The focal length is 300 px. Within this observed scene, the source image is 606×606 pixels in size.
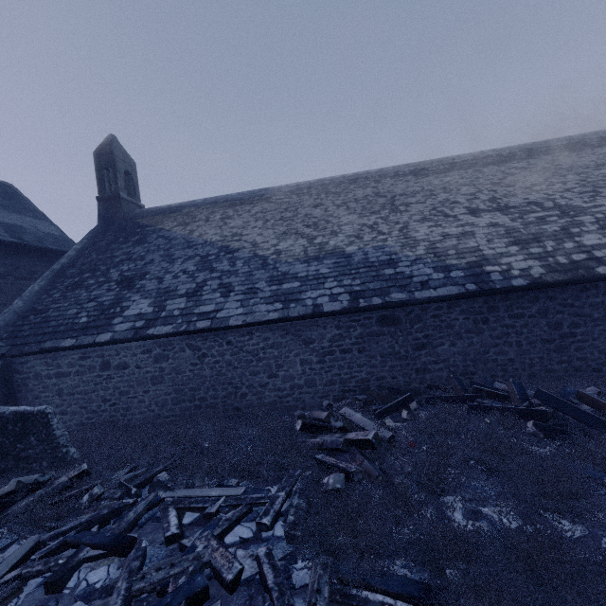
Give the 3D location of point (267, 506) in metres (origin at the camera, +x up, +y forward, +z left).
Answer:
(-3.05, 4.55, 0.53)

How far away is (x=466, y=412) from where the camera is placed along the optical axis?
657 cm

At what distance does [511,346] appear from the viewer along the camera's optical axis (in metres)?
7.92

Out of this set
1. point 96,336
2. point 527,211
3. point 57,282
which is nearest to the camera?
point 96,336

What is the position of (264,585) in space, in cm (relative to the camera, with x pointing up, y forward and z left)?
(-315, 337, 43)

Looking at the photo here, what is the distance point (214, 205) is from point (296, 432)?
38.4 ft

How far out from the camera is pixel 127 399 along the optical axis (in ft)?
29.4

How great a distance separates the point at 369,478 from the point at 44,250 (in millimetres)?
17057

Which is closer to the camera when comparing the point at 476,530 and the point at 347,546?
the point at 347,546

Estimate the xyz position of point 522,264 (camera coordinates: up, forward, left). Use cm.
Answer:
(104, 825, -597)

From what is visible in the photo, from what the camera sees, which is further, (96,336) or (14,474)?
(96,336)

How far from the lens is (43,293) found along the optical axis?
444 inches

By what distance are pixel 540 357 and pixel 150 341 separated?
422 inches

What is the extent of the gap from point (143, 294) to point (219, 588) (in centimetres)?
874

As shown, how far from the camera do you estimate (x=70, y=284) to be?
37.5ft

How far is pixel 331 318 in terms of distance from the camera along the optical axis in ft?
27.6

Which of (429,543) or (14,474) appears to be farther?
(14,474)

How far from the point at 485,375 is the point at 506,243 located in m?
3.98

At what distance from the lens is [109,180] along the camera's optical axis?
1545 cm

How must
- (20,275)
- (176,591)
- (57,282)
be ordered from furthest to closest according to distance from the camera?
(20,275), (57,282), (176,591)

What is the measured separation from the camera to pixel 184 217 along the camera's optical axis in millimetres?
14125

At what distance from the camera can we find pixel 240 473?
560 centimetres

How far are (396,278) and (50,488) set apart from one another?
8.85 m
